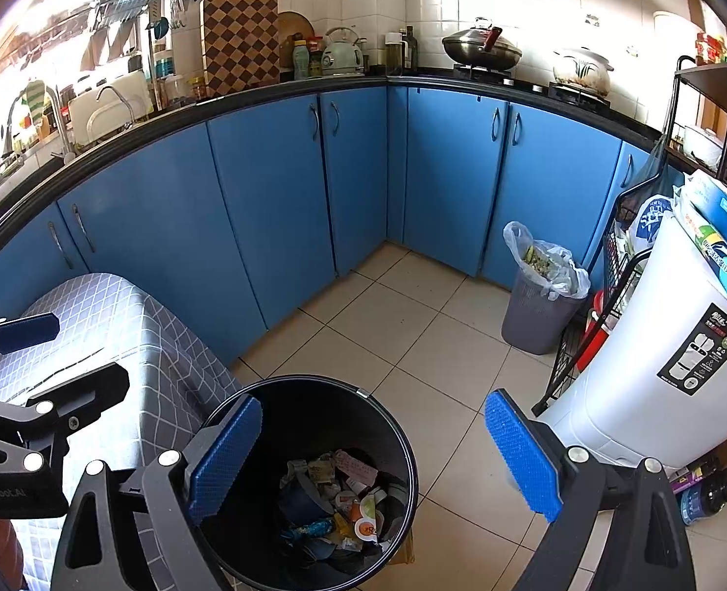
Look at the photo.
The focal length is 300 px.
Compared with the point at <271, 285>, the point at <393, 180> is farther from the lens by 24.2 cm.
Comparing the point at <227, 90> with the point at <261, 525>, the nearer to the camera is the point at <261, 525>.
Of the point at <347, 322> and the point at <273, 220>, nearest the camera position is the point at <273, 220>.
The camera sees the point at <550, 95> at a depth of 77.9 cm.
